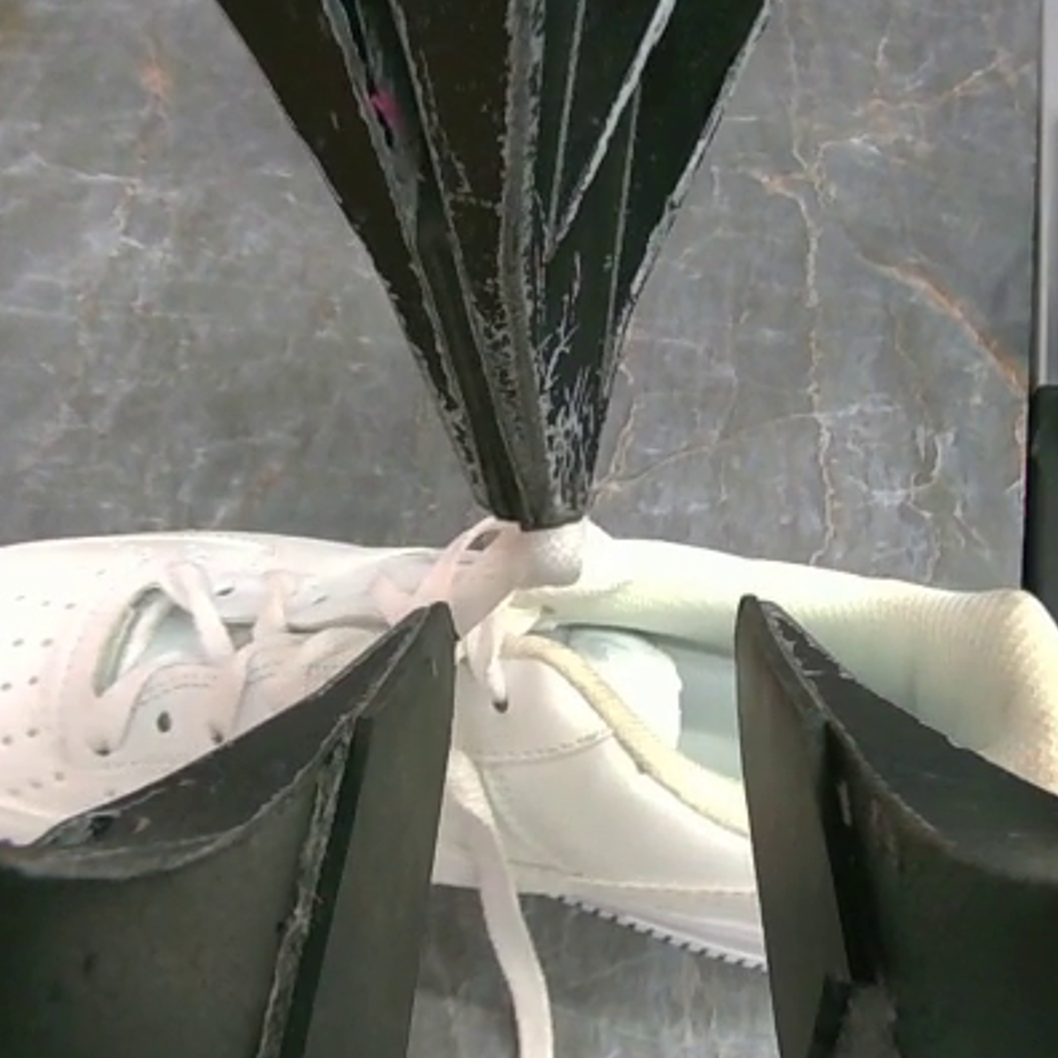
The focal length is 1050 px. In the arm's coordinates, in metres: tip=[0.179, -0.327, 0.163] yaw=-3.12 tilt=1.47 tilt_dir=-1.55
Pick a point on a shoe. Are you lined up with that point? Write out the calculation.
Shoe: pixel (22, 682)
Going straight down, the gripper lands at: (583, 741)
Offset right in the picture: about -0.122 m
Offset up in the picture: about 0.027 m
Picture right, in the arm's axes = (cos(yaw), sin(yaw)) = (cos(-3.12), sin(-3.12)) = (-1.000, -0.022)
Picture up, in the arm's axes = (-sin(yaw), cos(yaw)) = (0.022, -1.000)
Move = offset right * picture right + offset up * picture up = -0.122 * (-1.000, -0.022) + 0.027 * (0.022, -1.000) = (0.123, -0.024) m
New position = tip + move = (0.179, -0.327) + (0.123, -0.024) = (0.302, -0.351) m
Distance to move = sqrt(0.123^2 + (-0.024)^2) = 0.125 m
Lined up (within 0.02 m)? 0.125 >= 0.02, so no
